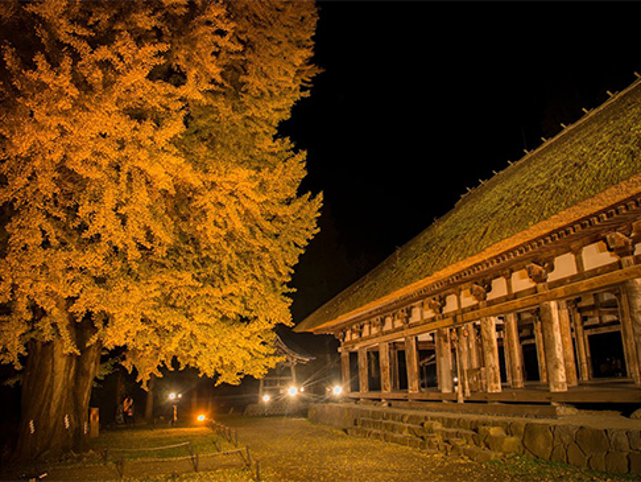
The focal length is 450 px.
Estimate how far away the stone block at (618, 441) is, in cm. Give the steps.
Opposite edges: (607, 430), (631, 449)
Actual size ≈ 40.3 cm
Size in the image = sqrt((631 - 607)^2 + (449 - 430)^2) = 31 px
Distance from the camera = focal length * actual size / size in the image = 450 * 40.3 / 31 = 585.0 cm
